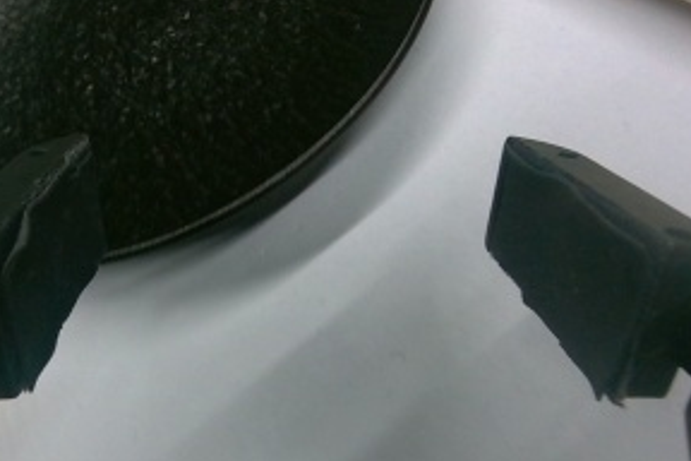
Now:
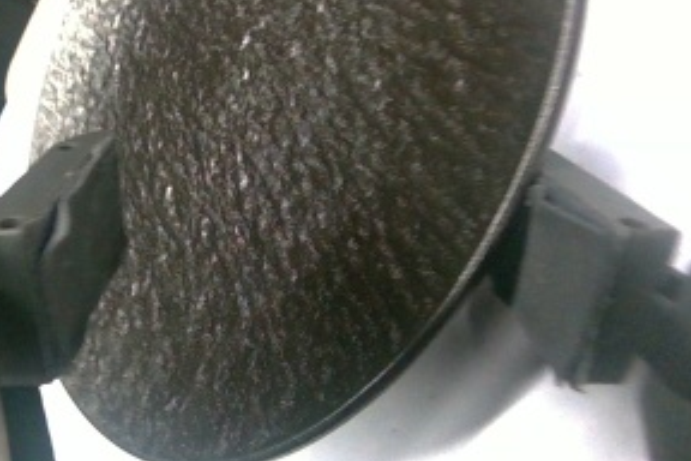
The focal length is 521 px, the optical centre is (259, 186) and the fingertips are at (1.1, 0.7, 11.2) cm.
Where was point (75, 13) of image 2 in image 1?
out of view
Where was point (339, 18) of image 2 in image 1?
out of view
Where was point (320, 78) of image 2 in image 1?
[251, 23]
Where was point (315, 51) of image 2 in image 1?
[251, 7]
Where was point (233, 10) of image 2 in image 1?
out of view
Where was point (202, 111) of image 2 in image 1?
[139, 35]
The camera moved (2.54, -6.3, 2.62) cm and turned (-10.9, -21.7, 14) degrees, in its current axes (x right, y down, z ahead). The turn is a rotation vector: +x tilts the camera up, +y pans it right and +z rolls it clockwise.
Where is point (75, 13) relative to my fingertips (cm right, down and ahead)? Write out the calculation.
In image 1: out of view, so can't triangulate
Estimated depth ≈ 22.6 cm
Right of the camera = (x − centre x) × depth ÷ focal length = (75 − 259) × 22.6 ÷ 521 = -8.0 cm
Down from the camera = (y − centre y) × depth ÷ focal length = (13 − 186) × 22.6 ÷ 521 = -7.5 cm
Offset = (right, down, depth) − fingertips = (-8.0, -7.5, 22.6) − (1.1, 0.7, 11.2) = (-9.1, -8.2, 11.4) cm
If I closed now, would that point be between the fingertips? no
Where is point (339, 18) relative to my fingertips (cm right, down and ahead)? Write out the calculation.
In image 1: out of view, so can't triangulate
Estimated depth ≈ 12.6 cm
Right of the camera = (x − centre x) × depth ÷ focal length = (339 − 259) × 12.6 ÷ 521 = 1.9 cm
Down from the camera = (y − centre y) × depth ÷ focal length = (18 − 186) × 12.6 ÷ 521 = -4.1 cm
Offset = (right, down, depth) − fingertips = (1.9, -4.1, 12.6) − (1.1, 0.7, 11.2) = (0.8, -4.8, 1.4) cm
If I closed now, would that point be between the fingertips? no
